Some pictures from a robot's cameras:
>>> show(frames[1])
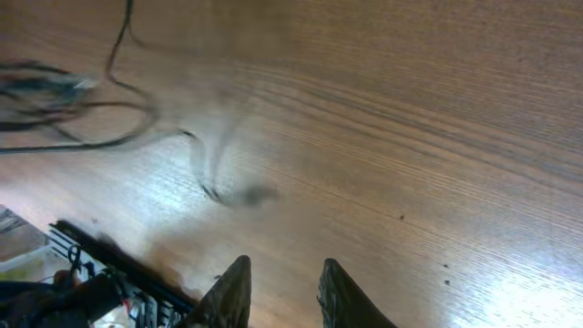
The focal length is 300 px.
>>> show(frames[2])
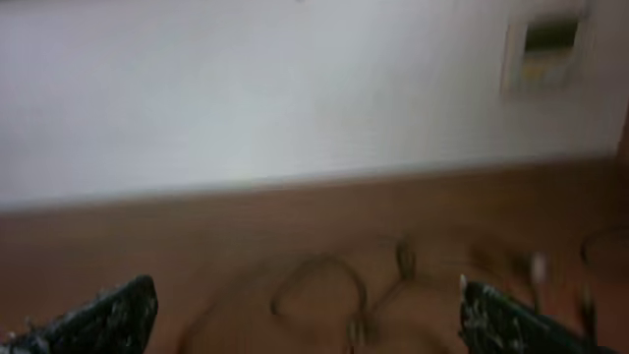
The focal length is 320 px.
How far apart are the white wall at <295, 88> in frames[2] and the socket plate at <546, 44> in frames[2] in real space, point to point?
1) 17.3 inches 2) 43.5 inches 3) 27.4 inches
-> 1
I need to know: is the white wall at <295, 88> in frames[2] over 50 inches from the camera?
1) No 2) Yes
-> 1
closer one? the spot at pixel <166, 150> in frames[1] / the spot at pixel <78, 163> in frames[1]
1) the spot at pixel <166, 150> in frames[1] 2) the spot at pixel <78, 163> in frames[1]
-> 1
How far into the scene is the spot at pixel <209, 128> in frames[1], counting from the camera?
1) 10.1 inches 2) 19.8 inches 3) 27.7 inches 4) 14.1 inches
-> 4
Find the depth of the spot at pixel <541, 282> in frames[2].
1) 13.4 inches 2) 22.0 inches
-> 1
